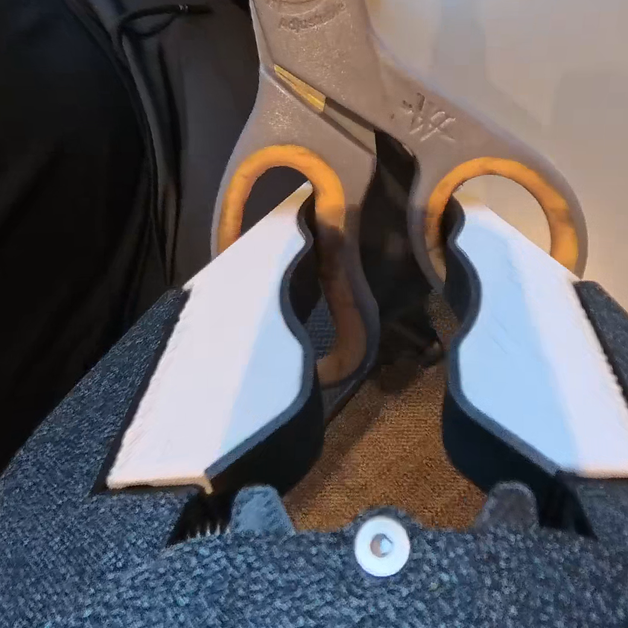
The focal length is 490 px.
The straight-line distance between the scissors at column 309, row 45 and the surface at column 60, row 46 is 10.6 inches.
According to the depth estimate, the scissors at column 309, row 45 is 3.7 inches from the camera.
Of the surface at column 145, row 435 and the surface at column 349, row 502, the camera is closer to the surface at column 145, row 435.
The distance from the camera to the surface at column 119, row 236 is 12.4 inches.
